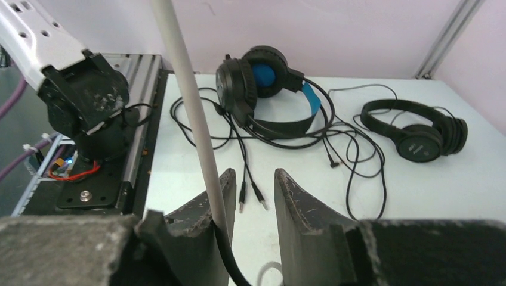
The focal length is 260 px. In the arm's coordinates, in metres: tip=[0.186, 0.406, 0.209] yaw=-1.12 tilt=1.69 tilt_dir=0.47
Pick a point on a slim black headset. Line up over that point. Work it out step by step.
Slim black headset: at (420, 136)
Going straight down, the gripper lands: below the image
Offset right in the image ≈ 0.283 m
Offset up in the image ≈ 0.212 m
Image right, in the arm's axes = (cos(yaw), sin(yaw)) = (cos(-1.12), sin(-1.12)) = (0.436, -0.900)
Image up, in the arm's axes = (-sin(yaw), cos(yaw)) = (0.900, 0.436)
Move = offset right * image right + offset up * image up = 0.283 * (0.436, -0.900) + 0.212 * (0.900, 0.436) = (0.314, -0.162) m
Goal = tip + move = (0.186, 0.406) + (0.314, -0.162) = (0.500, 0.244) m
Distance to move = sqrt(0.314^2 + (-0.162)^2) = 0.353 m
Lined up before the move (within 0.02 m)? 0.353 >= 0.02, so no
